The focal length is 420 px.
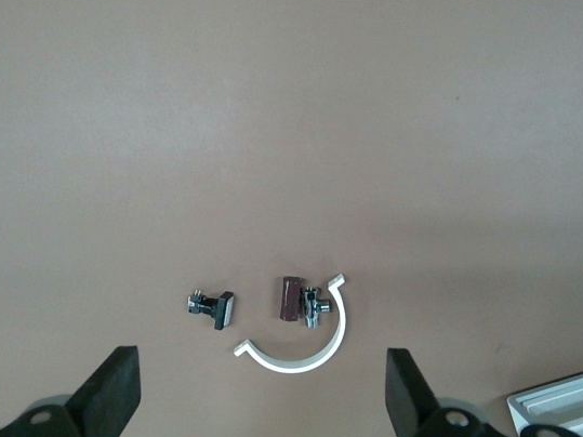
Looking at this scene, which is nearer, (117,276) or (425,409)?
(425,409)

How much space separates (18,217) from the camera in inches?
24.29

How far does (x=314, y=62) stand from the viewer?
0.59m

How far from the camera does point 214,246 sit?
2.040 feet

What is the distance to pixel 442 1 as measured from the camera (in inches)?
22.58

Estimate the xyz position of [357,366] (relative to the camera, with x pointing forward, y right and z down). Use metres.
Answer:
(0.646, 0.101, 0.227)

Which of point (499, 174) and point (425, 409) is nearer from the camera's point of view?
point (425, 409)

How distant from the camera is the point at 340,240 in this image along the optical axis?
62.0 centimetres

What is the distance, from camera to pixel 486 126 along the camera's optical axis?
59.6 centimetres

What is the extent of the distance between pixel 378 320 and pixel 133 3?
0.58m

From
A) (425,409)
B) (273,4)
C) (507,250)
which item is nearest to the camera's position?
(425,409)

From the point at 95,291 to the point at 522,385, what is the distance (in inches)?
26.54

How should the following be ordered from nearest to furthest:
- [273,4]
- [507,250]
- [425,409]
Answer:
[425,409] < [273,4] < [507,250]

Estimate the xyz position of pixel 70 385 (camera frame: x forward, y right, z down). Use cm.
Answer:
(65.3, -34.6, 26.2)

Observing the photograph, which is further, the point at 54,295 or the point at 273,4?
the point at 54,295

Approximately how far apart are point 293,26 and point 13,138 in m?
0.44

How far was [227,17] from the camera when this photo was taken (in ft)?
1.90

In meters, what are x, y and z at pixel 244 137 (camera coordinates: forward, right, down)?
(0.600, -0.067, -0.116)

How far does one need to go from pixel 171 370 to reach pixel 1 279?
0.959ft

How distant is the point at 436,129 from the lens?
0.60 meters

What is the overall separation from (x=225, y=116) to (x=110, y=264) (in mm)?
280

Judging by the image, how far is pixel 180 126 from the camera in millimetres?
598

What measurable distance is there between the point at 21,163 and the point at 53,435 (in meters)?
0.63
